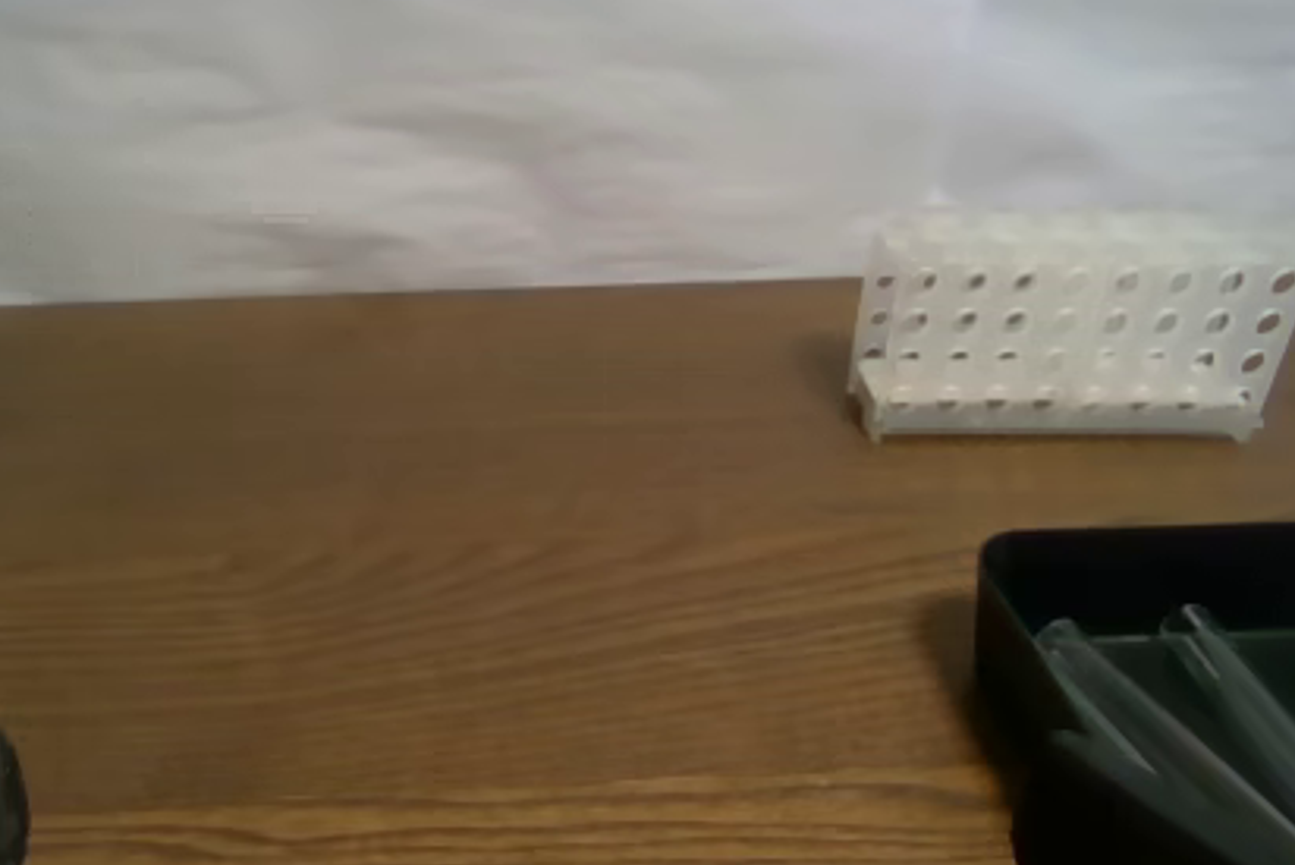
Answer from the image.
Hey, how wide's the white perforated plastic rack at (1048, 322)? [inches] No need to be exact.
4 inches

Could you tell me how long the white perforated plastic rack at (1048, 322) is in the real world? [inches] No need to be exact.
7 inches

